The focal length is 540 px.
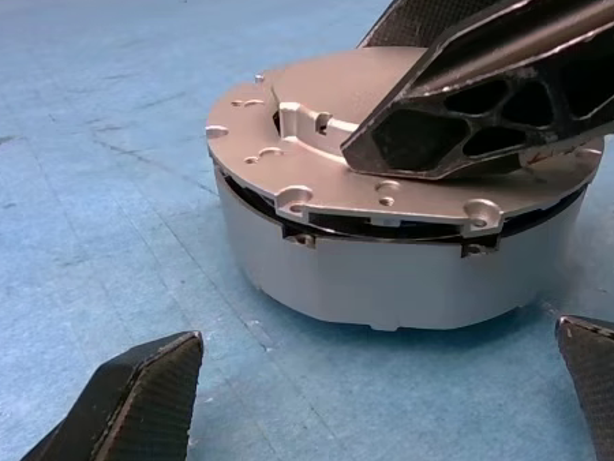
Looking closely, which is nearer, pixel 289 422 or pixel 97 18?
pixel 289 422

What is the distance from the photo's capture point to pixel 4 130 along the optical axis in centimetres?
23.0

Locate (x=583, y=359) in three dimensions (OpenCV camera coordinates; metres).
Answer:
(0.049, 0.023, 0.090)

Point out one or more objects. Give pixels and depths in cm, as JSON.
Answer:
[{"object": "motor housing", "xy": [397, 281], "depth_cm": 10.8}]

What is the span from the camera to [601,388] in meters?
0.084

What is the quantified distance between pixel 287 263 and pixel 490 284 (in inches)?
1.70

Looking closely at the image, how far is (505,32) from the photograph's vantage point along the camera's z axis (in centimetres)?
8.1

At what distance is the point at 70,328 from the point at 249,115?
70 millimetres

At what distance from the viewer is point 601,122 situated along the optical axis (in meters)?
0.079

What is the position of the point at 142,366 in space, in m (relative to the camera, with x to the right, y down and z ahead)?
(-0.025, 0.021, 0.081)

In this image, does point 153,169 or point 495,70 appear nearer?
point 495,70

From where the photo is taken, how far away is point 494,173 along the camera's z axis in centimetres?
10.3

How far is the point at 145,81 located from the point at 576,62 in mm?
230

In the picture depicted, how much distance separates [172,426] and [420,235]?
56mm

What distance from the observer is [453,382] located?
117mm

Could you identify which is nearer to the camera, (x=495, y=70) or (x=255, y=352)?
(x=495, y=70)

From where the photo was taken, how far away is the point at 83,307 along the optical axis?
0.142m

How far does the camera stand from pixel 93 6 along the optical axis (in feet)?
1.218
